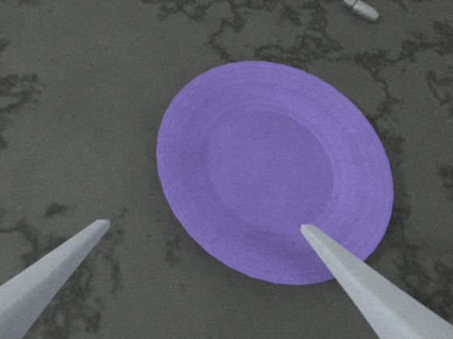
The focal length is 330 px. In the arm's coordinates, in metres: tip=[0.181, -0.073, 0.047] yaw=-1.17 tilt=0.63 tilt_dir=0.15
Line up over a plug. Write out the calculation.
Plug: at (361, 9)
Going straight down, the gripper lands at: (180, 258)
Error right in the picture ≈ 0.196 m
Error up in the picture ≈ 0.295 m
Picture right, in the arm's axes = (cos(yaw), sin(yaw)) = (cos(-1.17), sin(-1.17)) = (0.390, -0.921)
Picture up, in the arm's axes = (-sin(yaw), cos(yaw)) = (0.921, 0.390)
Move = error right × picture right + error up × picture up = 0.196 × (0.390, -0.921) + 0.295 × (0.921, 0.390) = (0.348, -0.065) m
Target = tip + move = (0.181, -0.073) + (0.348, -0.065) = (0.529, -0.138) m
Length of the move = √(0.348² + (-0.065)²) = 0.354 m
Lined up before moving (within 0.02 m)? 0.354 ≥ 0.02, so no
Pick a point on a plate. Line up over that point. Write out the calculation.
Plate: at (272, 170)
Going straight down, the gripper lands at: (180, 258)
Error right in the picture ≈ 0.077 m
Error up in the picture ≈ 0.079 m
Picture right, in the arm's axes = (cos(yaw), sin(yaw)) = (cos(-1.17), sin(-1.17)) = (0.390, -0.921)
Picture up, in the arm's axes = (-sin(yaw), cos(yaw)) = (0.921, 0.390)
Move = error right × picture right + error up × picture up = 0.077 × (0.390, -0.921) + 0.079 × (0.921, 0.390) = (0.103, -0.040) m
Target = tip + move = (0.181, -0.073) + (0.103, -0.040) = (0.284, -0.113) m
Length of the move = √(0.103² + (-0.040)²) = 0.110 m
Lined up before moving (within 0.02 m)? 0.110 ≥ 0.02, so no
